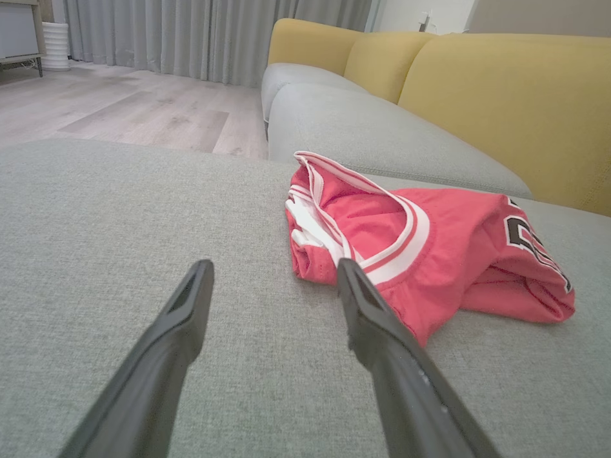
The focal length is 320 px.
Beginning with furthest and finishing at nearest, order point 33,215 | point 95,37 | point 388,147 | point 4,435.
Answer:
point 95,37, point 388,147, point 33,215, point 4,435

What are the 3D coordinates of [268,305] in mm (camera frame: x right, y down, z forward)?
(-24, 49, 199)

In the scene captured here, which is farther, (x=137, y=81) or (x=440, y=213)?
(x=137, y=81)

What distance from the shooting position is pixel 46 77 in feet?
7.193

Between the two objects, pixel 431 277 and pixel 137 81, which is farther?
pixel 137 81

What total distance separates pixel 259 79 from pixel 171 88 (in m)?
1.036

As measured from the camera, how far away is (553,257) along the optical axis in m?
0.337

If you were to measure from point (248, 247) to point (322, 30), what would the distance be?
9.159 feet

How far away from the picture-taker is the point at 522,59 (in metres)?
0.932

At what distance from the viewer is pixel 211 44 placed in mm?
3177

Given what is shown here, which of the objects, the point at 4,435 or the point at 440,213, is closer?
the point at 4,435

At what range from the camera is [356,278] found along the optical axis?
0.100 metres

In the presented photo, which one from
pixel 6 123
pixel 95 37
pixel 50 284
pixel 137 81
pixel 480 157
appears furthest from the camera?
pixel 95 37

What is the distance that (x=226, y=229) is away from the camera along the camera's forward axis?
257mm

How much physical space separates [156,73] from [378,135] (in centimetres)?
324.4

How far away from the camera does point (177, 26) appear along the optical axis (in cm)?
306.1

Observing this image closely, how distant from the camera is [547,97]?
82.8 cm

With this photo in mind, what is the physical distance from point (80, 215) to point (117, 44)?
3.803 m

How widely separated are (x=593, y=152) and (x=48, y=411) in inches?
37.45

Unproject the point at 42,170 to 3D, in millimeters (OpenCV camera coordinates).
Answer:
(-269, -61, 297)

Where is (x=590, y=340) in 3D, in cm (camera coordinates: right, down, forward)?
(20.9, 8.2, 24.1)

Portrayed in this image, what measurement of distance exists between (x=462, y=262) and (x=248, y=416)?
0.159 metres

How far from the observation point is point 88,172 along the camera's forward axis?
30.6cm
